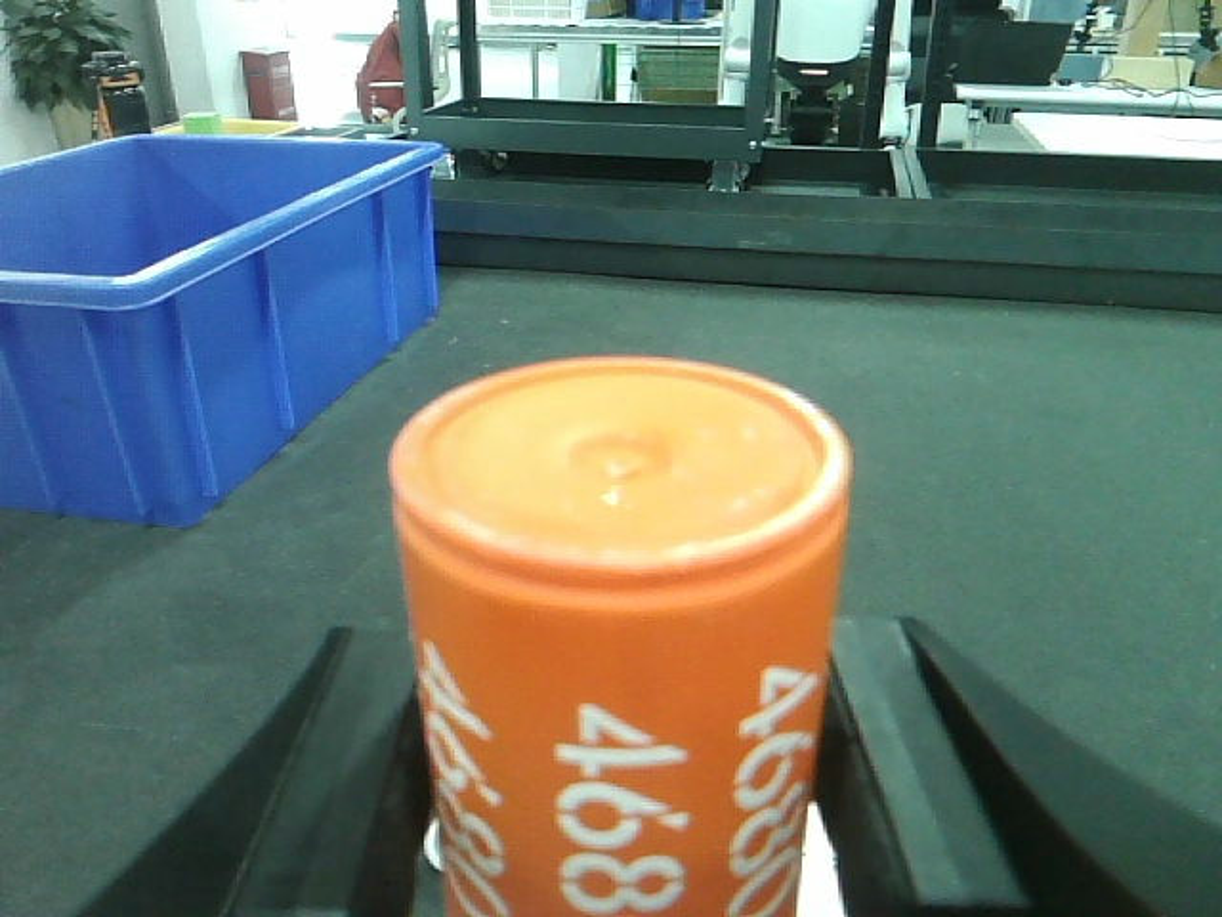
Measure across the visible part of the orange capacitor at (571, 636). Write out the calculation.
Real span ≈ 3.9 cm
Endpoints: (413, 636), (831, 636)
Span in pixels = 831 - 413 = 418 px
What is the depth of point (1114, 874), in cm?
6.4
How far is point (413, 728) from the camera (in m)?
0.092
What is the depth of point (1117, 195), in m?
1.517
